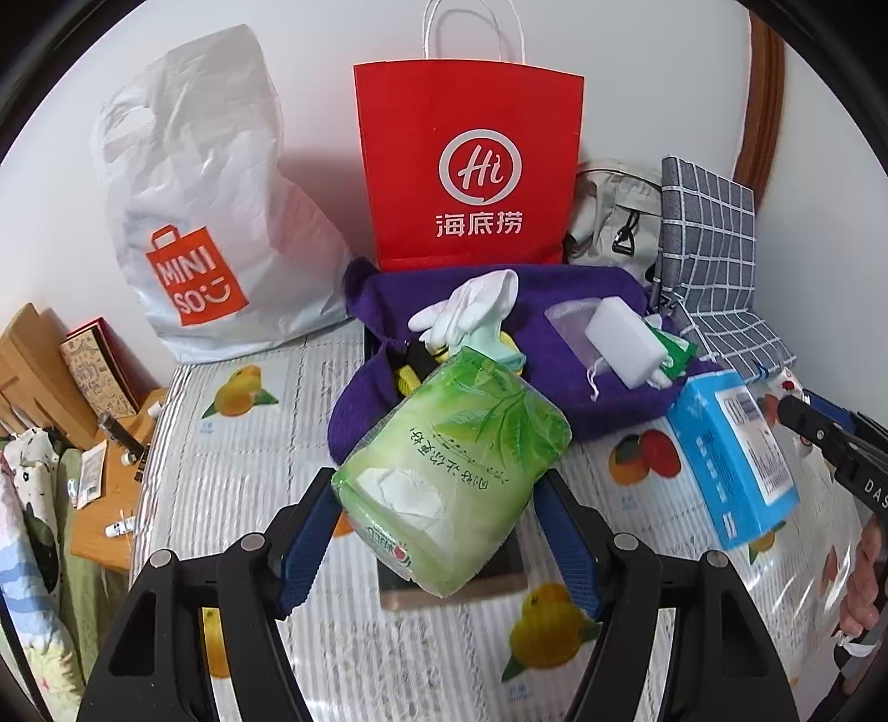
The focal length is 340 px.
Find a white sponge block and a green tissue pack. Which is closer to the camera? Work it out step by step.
White sponge block: at (617, 332), depth ≈ 28.9 cm
Green tissue pack: at (436, 485), depth ≈ 10.2 cm
Compare the depths: 10.2 < 28.9
Answer: green tissue pack
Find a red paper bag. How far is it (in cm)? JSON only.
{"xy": [470, 149], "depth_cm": 27.0}
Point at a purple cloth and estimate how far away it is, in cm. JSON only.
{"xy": [383, 301], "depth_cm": 36.2}
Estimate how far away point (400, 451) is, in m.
0.106
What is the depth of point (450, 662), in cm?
17.0
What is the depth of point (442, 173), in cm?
28.8
